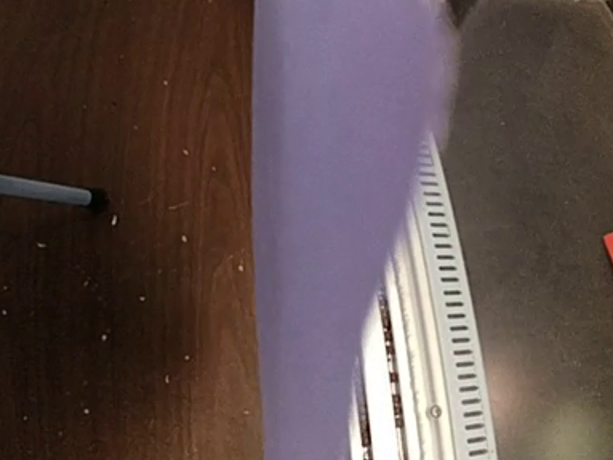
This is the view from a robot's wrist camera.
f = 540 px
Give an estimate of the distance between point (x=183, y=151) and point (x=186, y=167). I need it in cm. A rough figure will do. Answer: 2cm
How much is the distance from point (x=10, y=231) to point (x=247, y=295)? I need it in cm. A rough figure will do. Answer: 22cm
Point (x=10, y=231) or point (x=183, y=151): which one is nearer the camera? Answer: Point (x=10, y=231)
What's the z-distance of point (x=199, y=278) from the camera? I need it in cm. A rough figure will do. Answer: 44cm
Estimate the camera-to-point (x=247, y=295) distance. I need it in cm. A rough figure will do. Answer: 44cm
